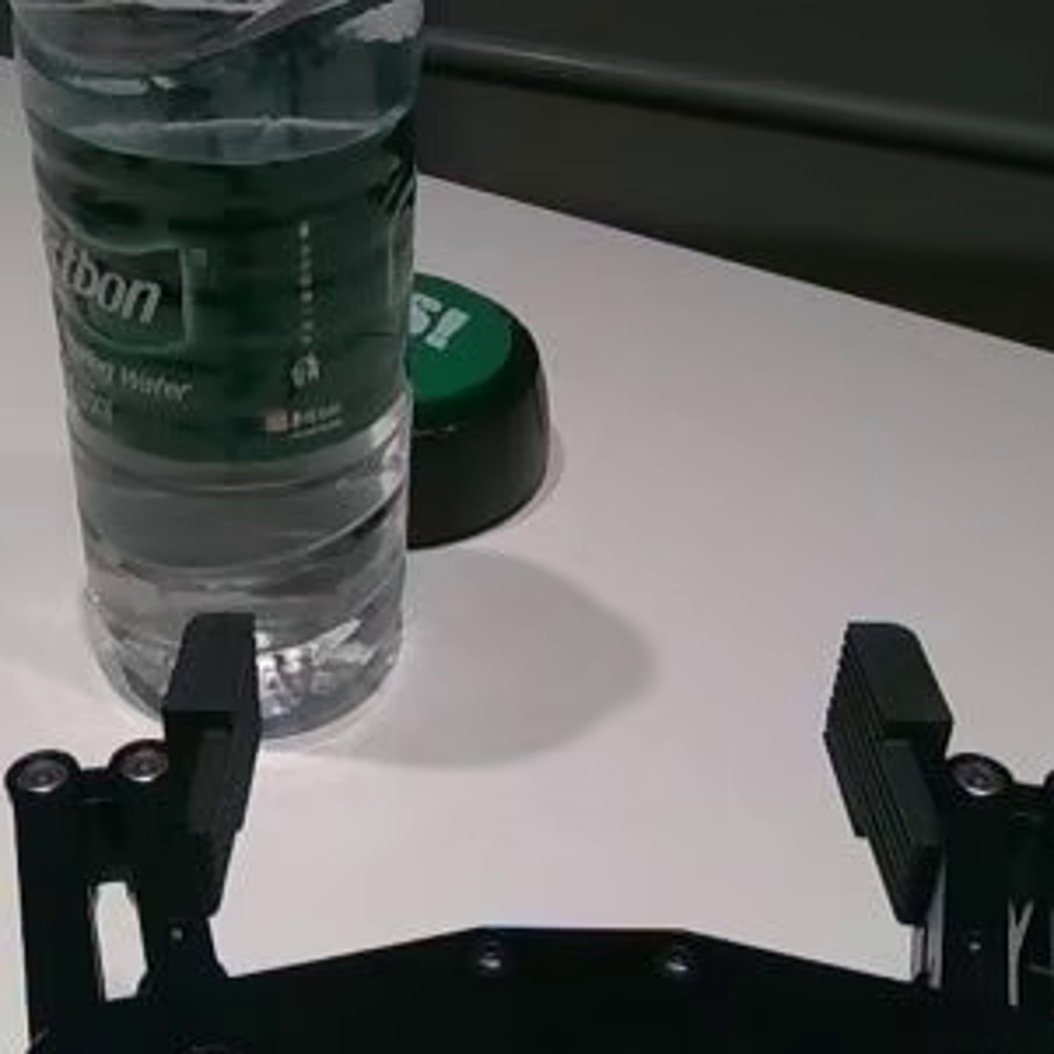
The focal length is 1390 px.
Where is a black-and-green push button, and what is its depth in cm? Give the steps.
Location: (474, 365)
Edge pixels: (476, 291), (480, 529)
Size in pixels = √((480 - 476)² + (529 - 291)²) = 238 px
Actual size ≈ 6.2 cm
Distance from the camera = focal length · actual size / size in pixels = 1390 · 6.2 / 238 = 36.2 cm
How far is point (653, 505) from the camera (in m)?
0.362
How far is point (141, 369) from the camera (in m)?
0.232
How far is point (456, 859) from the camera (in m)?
0.265
